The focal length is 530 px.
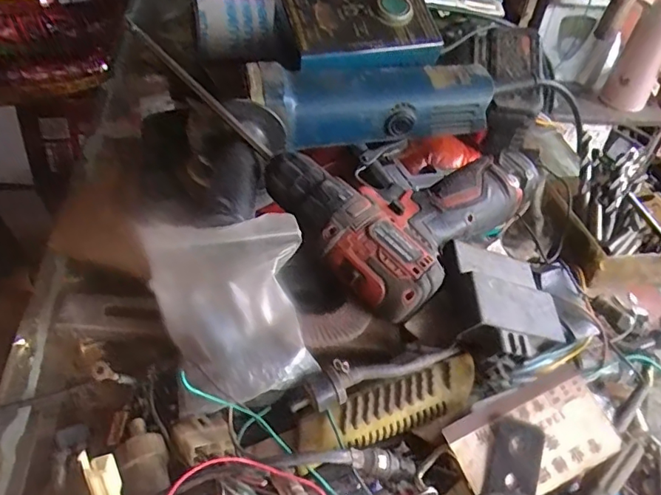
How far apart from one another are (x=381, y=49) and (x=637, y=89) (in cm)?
168.4

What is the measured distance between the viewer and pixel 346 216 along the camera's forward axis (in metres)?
0.35

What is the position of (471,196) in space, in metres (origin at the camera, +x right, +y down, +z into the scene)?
(0.106, -0.039, 0.398)

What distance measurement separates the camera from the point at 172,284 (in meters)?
0.33

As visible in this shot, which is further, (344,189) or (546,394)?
(344,189)

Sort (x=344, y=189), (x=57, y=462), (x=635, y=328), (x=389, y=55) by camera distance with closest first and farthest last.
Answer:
(x=57, y=462) → (x=344, y=189) → (x=635, y=328) → (x=389, y=55)

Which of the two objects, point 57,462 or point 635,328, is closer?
point 57,462

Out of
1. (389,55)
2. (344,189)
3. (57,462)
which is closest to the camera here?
(57,462)

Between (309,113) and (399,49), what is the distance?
11.4 centimetres

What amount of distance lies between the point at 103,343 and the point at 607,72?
7.060 feet

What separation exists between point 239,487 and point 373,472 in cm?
7.3

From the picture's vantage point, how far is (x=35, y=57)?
126.2cm

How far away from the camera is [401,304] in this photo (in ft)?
1.11

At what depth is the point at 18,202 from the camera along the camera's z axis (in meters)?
1.14

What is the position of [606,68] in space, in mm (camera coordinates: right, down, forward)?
(1032, -670, 1981)

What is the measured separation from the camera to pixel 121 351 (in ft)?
1.16

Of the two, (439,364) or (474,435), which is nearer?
(474,435)

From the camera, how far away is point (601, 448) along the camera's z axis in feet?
0.98

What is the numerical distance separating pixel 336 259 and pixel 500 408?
0.14 metres

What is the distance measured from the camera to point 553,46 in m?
1.86

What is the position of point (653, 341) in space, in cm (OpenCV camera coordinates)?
(24.6, 7.2, 40.4)

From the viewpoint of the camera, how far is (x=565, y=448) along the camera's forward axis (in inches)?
11.82

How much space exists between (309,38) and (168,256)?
0.26m
